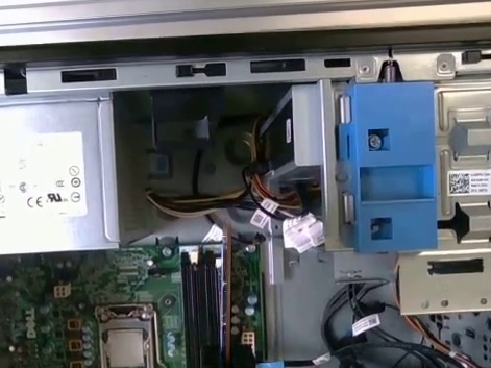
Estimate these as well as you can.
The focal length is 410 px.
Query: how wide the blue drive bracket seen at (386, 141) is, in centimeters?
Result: Just about 4.6 cm.
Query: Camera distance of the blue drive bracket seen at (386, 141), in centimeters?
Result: 20.1 cm.
